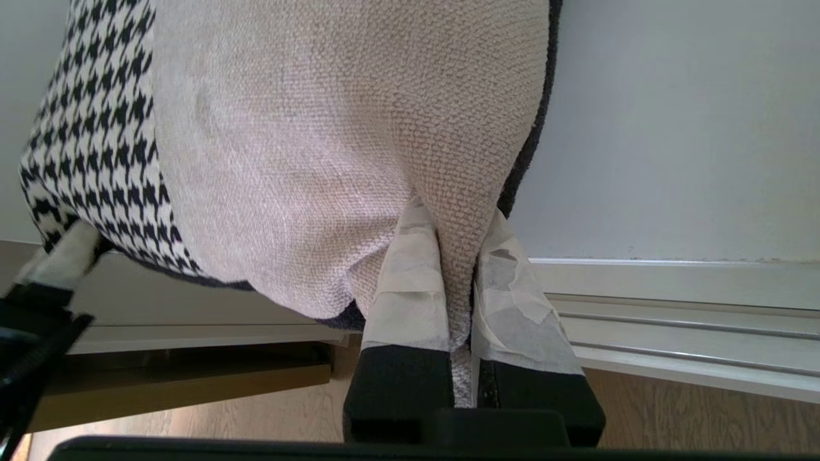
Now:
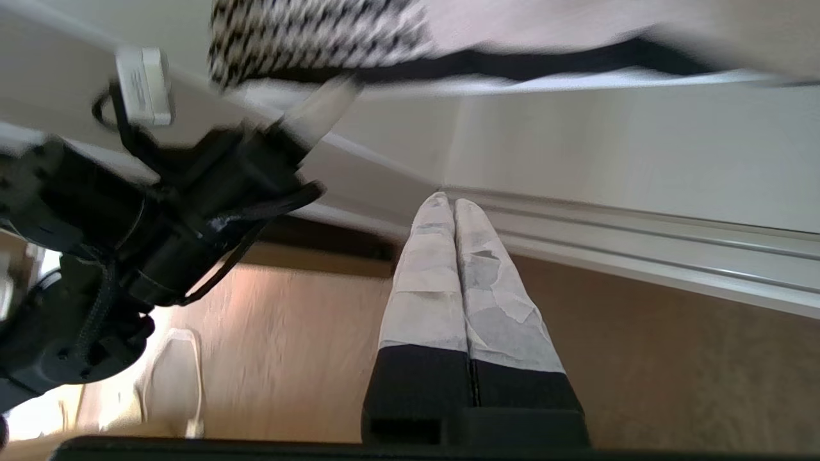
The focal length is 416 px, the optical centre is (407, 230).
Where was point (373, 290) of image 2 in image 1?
[315, 395]
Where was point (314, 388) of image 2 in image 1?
out of view
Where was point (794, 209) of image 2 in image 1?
[683, 280]
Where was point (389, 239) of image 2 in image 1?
[322, 343]
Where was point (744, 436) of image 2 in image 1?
out of view
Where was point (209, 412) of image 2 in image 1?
out of view
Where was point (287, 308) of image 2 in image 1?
[231, 425]
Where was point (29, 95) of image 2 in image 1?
out of view
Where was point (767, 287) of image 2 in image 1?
[677, 361]
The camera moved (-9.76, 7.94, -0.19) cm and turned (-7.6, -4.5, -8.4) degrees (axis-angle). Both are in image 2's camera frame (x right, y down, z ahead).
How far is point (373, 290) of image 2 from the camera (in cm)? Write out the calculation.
Match in image 1: (315, 395)
Lens distortion: small
Without the rotation = (315, 395) rotated by (7.6, 4.5, 8.4) degrees = (334, 320)
Shift in x = 334 - 373 = -39 px
Pixels from centre = 334 - 407 = -73 px
Depth = (focal length × move right - pixels from centre × move ahead) / shift = (416 × (-9.76) - (-73) × (-0.19)) / (-39) = (-4060.16 - 13.87) / (-39) = -4074.03 / (-39) = 104.5 cm
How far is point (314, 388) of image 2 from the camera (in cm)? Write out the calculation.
Match in image 1: out of view, so can't triangulate
Depth ≈ 114.5 cm
